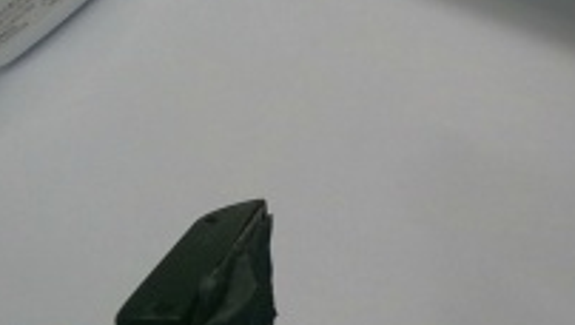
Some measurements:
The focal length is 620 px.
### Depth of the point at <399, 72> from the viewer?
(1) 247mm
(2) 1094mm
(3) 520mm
(1) 247mm

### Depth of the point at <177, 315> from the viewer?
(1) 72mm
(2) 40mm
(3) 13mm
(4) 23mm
(1) 72mm

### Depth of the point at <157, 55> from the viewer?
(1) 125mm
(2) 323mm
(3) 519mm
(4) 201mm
(2) 323mm

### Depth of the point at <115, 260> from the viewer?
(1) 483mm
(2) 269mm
(2) 269mm

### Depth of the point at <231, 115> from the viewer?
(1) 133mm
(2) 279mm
(2) 279mm

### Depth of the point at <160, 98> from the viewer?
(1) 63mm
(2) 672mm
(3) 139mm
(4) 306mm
(4) 306mm

